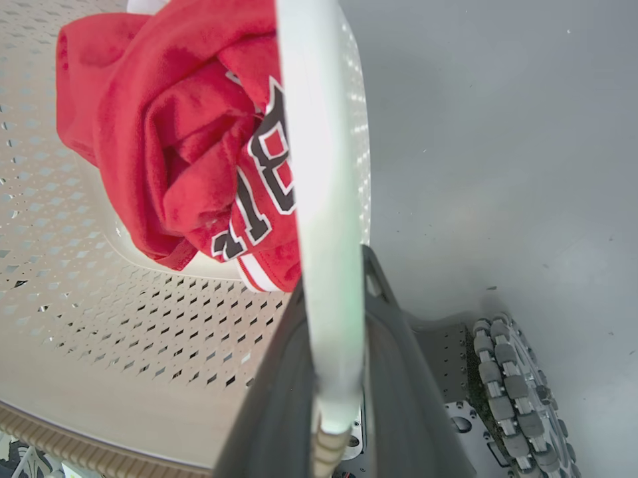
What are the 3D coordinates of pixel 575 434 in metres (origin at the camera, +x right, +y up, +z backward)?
(0.445, -0.342, -0.534)

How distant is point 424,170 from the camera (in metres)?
0.442

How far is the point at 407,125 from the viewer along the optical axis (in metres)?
0.420

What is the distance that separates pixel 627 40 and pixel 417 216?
0.300 m

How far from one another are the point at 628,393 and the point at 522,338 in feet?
0.625

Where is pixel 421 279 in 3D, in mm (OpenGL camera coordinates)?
(164, -64, -519)

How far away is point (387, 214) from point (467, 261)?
0.458 feet

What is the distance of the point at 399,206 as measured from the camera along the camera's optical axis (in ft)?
1.570

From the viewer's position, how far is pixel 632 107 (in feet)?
1.097

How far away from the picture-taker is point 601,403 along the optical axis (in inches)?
19.60

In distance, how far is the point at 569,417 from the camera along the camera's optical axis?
530mm

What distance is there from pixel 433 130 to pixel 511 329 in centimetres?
30.2

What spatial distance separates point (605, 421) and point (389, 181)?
1.779ft

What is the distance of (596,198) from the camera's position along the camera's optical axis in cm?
39.2

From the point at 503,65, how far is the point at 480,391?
37.7cm

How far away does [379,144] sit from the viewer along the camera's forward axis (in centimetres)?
44.2

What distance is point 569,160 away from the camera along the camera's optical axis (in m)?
0.383

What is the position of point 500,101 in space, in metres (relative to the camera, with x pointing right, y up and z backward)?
(0.215, 0.163, -0.374)

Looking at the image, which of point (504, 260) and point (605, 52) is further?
point (504, 260)

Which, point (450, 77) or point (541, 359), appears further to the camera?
point (541, 359)

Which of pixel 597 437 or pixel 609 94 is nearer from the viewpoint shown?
pixel 609 94
